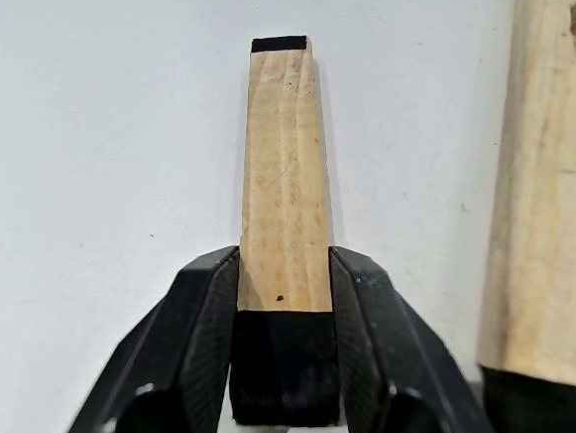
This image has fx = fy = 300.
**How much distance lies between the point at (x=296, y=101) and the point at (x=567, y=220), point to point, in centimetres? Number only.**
9.5

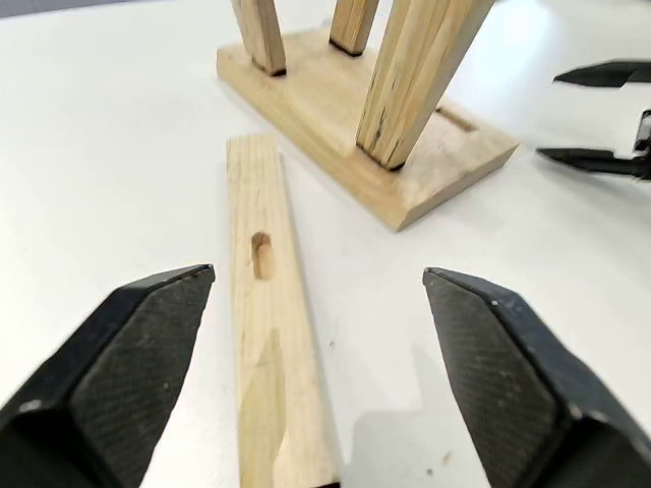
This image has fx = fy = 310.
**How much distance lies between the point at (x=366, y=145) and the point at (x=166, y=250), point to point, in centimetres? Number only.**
14.4

